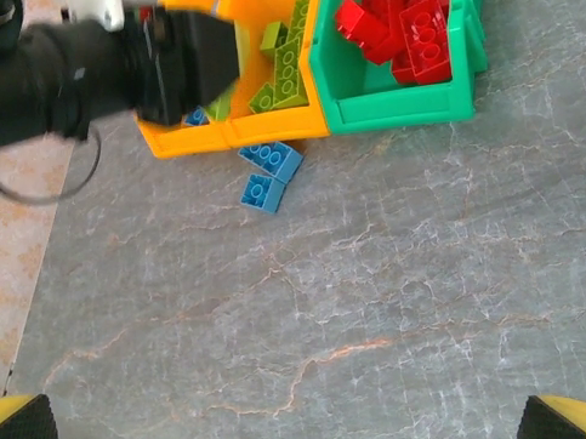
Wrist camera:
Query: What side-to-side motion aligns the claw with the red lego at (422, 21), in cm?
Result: From here, 10.9 cm to the right.
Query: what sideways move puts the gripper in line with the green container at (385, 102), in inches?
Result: Around 3.1 in to the right.
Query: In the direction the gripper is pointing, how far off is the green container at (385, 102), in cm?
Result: 31.2 cm more.
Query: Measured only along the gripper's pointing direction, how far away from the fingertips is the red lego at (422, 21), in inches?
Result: 13.4 in more.
